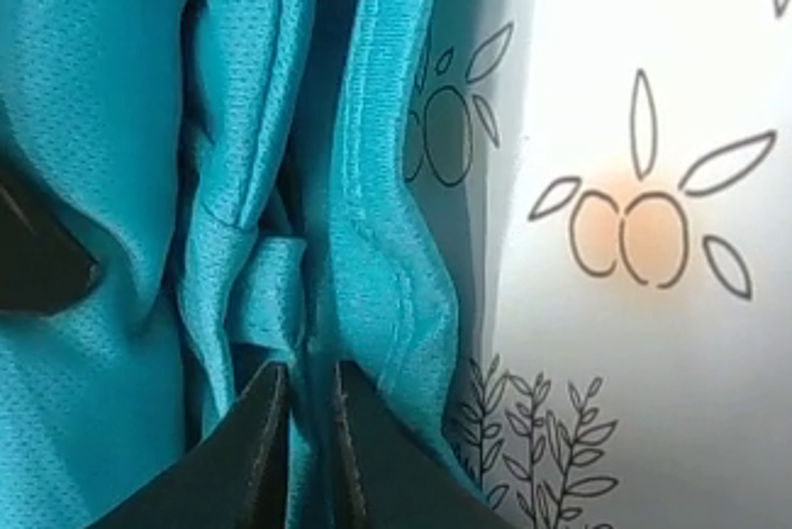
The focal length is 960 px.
Question: Are the gripper fingertips closer than 2 cm to the teal cloth located at (215, 152)? (yes/no)
Answer: No

